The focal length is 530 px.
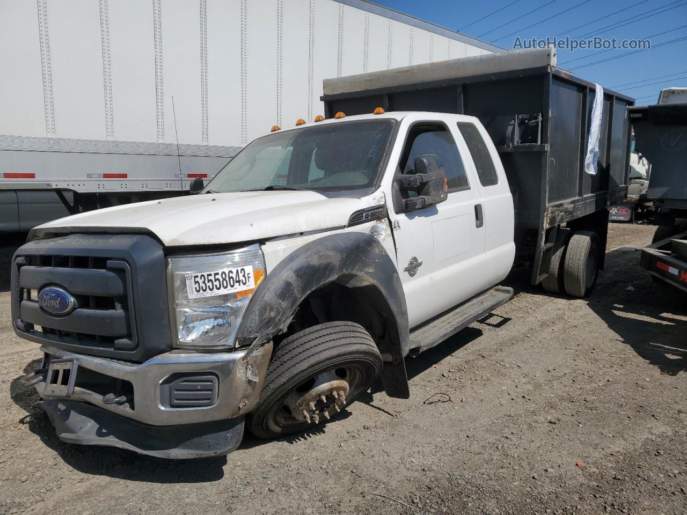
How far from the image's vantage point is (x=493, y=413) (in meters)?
3.66

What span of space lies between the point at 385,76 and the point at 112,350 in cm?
454

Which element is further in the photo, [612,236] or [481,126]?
[612,236]

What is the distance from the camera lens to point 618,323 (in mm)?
5637

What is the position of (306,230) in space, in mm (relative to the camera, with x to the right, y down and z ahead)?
(-199, -146, 2889)

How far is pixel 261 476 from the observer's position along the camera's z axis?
2889 mm

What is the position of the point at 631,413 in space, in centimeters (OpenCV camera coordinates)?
(196, 106, 363)

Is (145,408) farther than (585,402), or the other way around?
(585,402)

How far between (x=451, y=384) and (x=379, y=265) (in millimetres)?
1440

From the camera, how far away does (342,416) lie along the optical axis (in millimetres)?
3602

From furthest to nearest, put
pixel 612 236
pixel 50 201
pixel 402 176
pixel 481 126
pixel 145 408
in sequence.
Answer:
pixel 612 236 → pixel 50 201 → pixel 481 126 → pixel 402 176 → pixel 145 408

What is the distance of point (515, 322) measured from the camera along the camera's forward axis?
569 cm

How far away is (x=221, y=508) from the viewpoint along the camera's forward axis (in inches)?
103

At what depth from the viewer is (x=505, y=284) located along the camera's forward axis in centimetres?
700

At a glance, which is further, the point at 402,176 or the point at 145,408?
the point at 402,176

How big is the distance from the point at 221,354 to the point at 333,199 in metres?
1.26

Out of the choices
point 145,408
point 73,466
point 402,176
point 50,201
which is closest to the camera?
point 145,408

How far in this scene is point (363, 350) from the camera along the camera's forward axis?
3010 millimetres

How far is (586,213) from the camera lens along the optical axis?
6637 millimetres

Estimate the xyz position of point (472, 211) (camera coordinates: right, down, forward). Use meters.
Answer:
(1.06, -0.38, 4.41)

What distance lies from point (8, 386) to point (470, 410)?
11.1ft

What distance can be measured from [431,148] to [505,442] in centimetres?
222

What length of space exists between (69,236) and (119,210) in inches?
17.8
